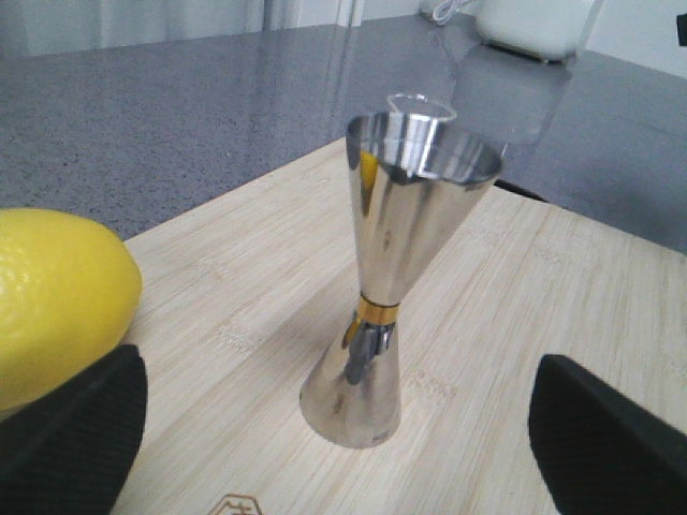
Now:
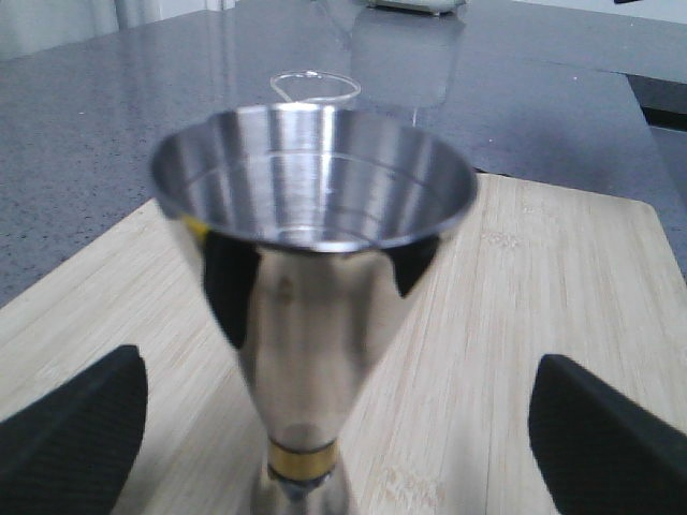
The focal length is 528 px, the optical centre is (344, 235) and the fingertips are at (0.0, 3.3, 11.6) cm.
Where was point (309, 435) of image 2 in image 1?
[384, 293]
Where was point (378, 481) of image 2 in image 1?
[412, 375]
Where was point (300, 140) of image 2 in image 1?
[415, 135]
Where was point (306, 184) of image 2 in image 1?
[413, 159]
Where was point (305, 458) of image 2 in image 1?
[378, 310]
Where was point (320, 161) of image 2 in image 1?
[423, 148]
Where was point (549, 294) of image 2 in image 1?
[573, 299]
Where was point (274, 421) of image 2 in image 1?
[366, 278]
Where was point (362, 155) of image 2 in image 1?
[446, 148]
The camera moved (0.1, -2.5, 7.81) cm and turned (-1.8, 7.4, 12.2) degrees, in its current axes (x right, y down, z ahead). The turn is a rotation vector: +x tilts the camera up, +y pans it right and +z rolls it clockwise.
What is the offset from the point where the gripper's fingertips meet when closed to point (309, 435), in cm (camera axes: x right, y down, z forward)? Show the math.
Match in image 1: (384, 293)
Lens distortion: small
With the camera's turn undone = (384, 293) rotated by (1.8, -7.4, -12.2) degrees = (326, 274)
Parallax in y = 274 - 435 = -161 px
Pixels from centre = 274 - 235 = 39 px
Depth = (focal length * move down - pixels from centre * move ahead) / parallax = (528 * (-2.5) - 39 * 7.81) / (-161) = (-1320 - 304.59) / (-161) = -1624.59 / (-161) = 10.1 cm
Right of the camera = (x - centre x) * depth / focal length = (309 - 344) * 10.1 / 528 = -0.7 cm
Down from the camera = (y - centre y) * depth / focal length = (435 - 235) * 10.1 / 528 = 3.8 cm
Offset = (right, down, depth) - fingertips = (-0.7, 3.8, 10.1) - (0.0, 3.3, 11.6) = (-0.7, 0.5, -1.5) cm
Between the fingers? yes
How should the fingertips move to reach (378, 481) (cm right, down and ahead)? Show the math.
Match in image 1: (412, 375)
Lens distortion: small
With the camera's turn undone = (412, 375) rotated by (1.8, -7.4, -12.2) degrees = (369, 346)
Parallax in y = 346 - 481 = -135 px
Pixels from centre = 346 - 235 = 111 px
Depth = (focal length * move down - pixels from centre * move ahead) / parallax = (528 * (-2.5) - 111 * 7.81) / (-135) = (-1320 - 866.91) / (-135) = -2186.91 / (-135) = 16.2 cm
Right of the camera = (x - centre x) * depth / focal length = (378 - 344) * 16.2 / 528 = 1.0 cm
Down from the camera = (y - centre y) * depth / focal length = (481 - 235) * 16.2 / 528 = 7.5 cm
Offset = (right, down, depth) - fingertips = (1.0, 7.5, 16.2) - (0.0, 3.3, 11.6) = (1.0, 4.2, 4.6) cm
Between the fingers? no
